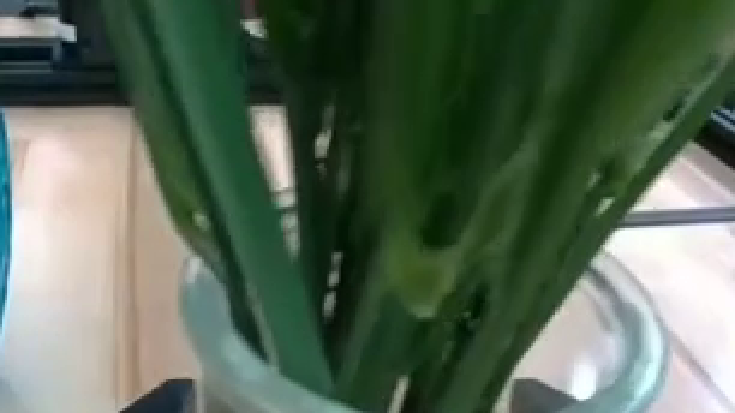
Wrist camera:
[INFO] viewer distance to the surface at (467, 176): 7cm.
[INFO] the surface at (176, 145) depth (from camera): 6cm.
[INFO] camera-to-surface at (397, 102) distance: 6cm.
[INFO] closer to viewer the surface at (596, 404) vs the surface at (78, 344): The surface at (596, 404).
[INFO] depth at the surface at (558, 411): 8cm.
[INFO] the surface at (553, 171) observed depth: 7cm.
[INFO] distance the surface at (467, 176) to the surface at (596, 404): 3cm.
